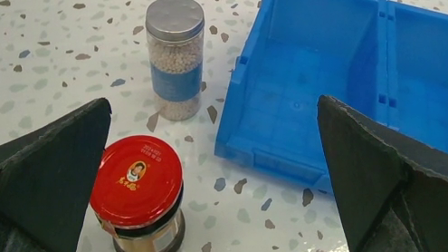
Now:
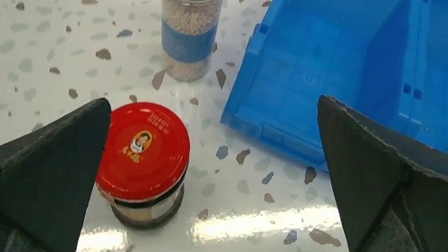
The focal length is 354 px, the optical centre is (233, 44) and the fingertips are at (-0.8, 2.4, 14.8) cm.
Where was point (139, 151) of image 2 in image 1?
[135, 180]
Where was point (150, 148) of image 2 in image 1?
[145, 176]
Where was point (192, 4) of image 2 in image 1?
[175, 44]
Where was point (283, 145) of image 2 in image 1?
[278, 169]
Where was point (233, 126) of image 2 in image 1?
[227, 157]
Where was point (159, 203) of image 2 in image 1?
[159, 230]
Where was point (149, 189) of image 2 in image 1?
[147, 213]
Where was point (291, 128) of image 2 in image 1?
[284, 151]
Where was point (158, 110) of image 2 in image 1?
[150, 141]
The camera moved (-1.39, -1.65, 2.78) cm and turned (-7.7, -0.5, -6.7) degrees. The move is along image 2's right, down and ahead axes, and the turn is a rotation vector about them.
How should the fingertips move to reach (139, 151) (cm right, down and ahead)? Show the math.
In image 1: (135, 180)
Lens distortion: small
With the camera's turn undone = (135, 180) rotated by (7.7, 0.5, 6.7) degrees = (130, 116)
Parallax in y = 116 - 151 = -35 px
Pixels from centre = 116 - 44 = 72 px
Depth = (focal length × move down - pixels from centre × move ahead) / parallax = (354 × (-1.65) - 72 × 2.78) / (-35) = (-584.1 - 200.16) / (-35) = -784.26 / (-35) = 22.4 cm
Right of the camera = (x - centre x) × depth / focal length = (139 - 233) × 22.4 / 354 = -5.9 cm
Down from the camera = (y - centre y) × depth / focal length = (151 - 44) × 22.4 / 354 = 6.8 cm
Offset = (right, down, depth) - fingertips = (-5.9, 6.8, 22.4) - (-0.8, 2.4, 14.8) = (-5.1, 4.4, 7.6) cm
Would the fingertips close on that exact spot? no
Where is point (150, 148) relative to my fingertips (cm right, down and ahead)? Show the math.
In image 1: (145, 176)
Lens distortion: small
With the camera's turn undone = (145, 176) rotated by (7.7, 0.5, 6.7) degrees = (140, 114)
Parallax in y = 114 - 148 = -34 px
Pixels from centre = 114 - 44 = 70 px
Depth = (focal length × move down - pixels from centre × move ahead) / parallax = (354 × (-1.65) - 70 × 2.78) / (-34) = (-584.1 - 194.6) / (-34) = -778.7 / (-34) = 22.9 cm
Right of the camera = (x - centre x) × depth / focal length = (150 - 233) × 22.9 / 354 = -5.4 cm
Down from the camera = (y - centre y) × depth / focal length = (148 - 44) × 22.9 / 354 = 6.7 cm
Offset = (right, down, depth) - fingertips = (-5.4, 6.7, 22.9) - (-0.8, 2.4, 14.8) = (-4.6, 4.3, 8.1) cm
Would the fingertips close on that exact spot? no
